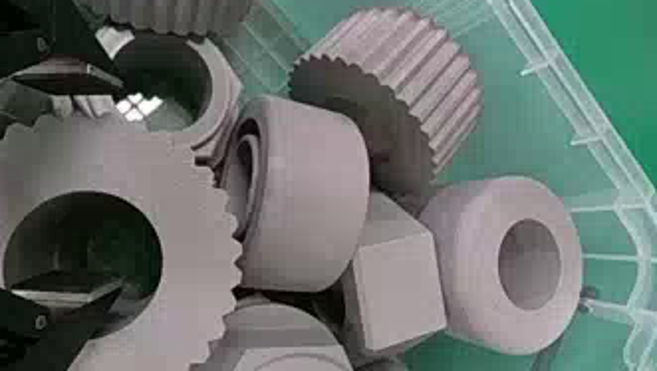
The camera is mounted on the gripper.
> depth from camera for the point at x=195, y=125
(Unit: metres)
0.206 m
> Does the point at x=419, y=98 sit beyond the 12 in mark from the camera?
no
